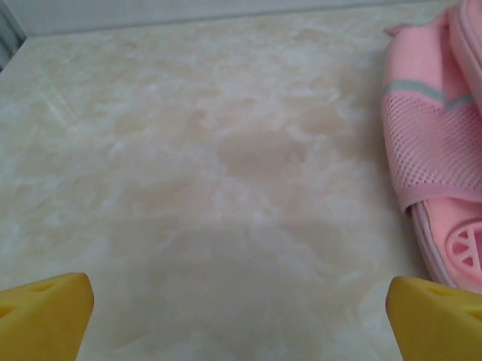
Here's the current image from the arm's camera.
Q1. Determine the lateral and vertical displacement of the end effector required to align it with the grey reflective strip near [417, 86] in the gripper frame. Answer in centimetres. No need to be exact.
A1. Right 13 cm; up 4 cm

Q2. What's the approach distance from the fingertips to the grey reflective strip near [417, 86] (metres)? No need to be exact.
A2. 0.15 m

